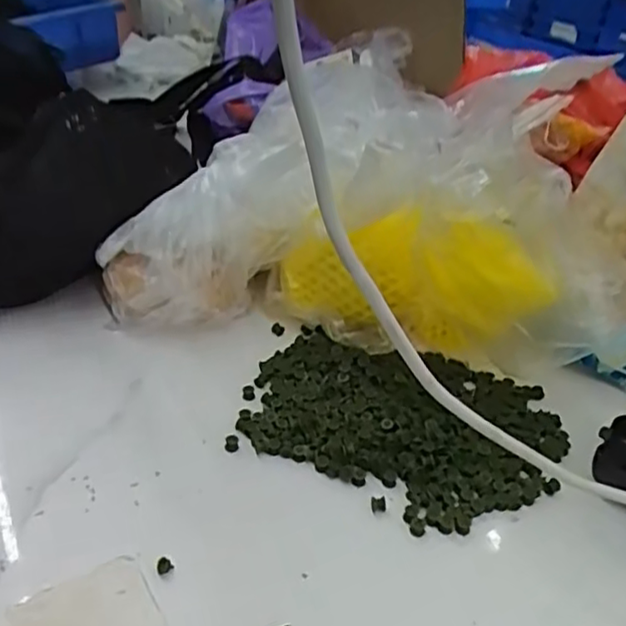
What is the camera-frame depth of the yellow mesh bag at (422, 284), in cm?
41.1
